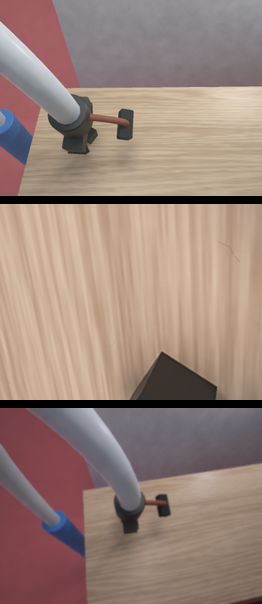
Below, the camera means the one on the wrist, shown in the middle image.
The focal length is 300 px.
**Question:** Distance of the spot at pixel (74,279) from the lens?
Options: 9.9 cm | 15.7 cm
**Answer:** 15.7 cm

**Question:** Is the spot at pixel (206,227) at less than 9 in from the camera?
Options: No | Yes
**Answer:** Yes

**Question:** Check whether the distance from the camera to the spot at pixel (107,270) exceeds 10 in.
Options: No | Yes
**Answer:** No

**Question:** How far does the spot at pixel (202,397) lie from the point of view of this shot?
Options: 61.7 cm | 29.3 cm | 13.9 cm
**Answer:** 13.9 cm

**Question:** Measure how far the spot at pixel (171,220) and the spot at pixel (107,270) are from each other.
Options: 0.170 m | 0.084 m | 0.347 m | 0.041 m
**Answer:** 0.041 m

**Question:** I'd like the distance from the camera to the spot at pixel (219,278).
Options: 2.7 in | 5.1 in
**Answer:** 5.1 in

